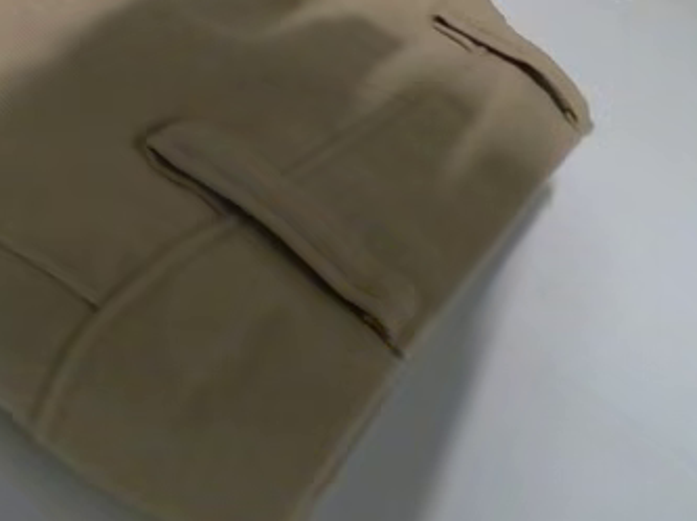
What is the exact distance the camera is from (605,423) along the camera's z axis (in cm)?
34.1

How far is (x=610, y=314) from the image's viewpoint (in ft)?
1.231

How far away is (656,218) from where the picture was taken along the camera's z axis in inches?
16.72

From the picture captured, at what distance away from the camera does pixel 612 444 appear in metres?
0.336

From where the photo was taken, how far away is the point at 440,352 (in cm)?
33.4

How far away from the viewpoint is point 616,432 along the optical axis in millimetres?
341
